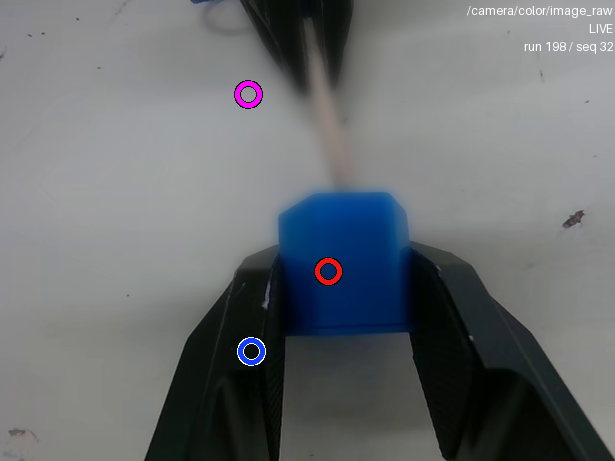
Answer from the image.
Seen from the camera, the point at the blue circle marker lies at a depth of 6.1 centimetres.
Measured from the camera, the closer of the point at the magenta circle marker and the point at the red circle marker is the point at the red circle marker.
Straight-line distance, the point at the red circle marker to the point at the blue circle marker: 2.3 centimetres.
